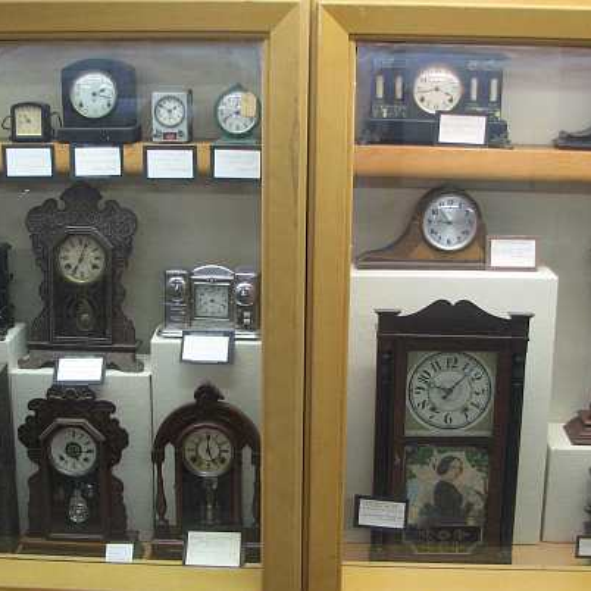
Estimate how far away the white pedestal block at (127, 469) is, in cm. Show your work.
Edges: (143, 369), (143, 537)
Real size ≈ 29.5 cm
Size in the image = 537 - 369 = 168 px
Focal length ≈ 830 px
Distance = focal length * real size / size in the image = 830 * 29.5 / 168 = 145.7 cm
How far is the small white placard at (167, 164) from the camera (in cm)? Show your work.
Edges: (144, 162), (195, 162)
Real size ≈ 8.2 cm
Size in the image = 195 - 144 = 51 px
Distance = focal length * real size / size in the image = 830 * 8.2 / 51 = 133.5 cm
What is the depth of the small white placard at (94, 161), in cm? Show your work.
Edges: (72, 161), (122, 161)
Real size ≈ 8.2 cm
Size in the image = 122 - 72 = 50 px
Distance = focal length * real size / size in the image = 830 * 8.2 / 50 = 136.1 cm
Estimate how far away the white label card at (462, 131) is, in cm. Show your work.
Edges: (437, 129), (486, 131)
Real size ≈ 8.1 cm
Size in the image = sqrt((486 - 437)^2 + (131 - 129)^2) = 49 px
Distance = focal length * real size / size in the image = 830 * 8.1 / 49 = 137.2 cm
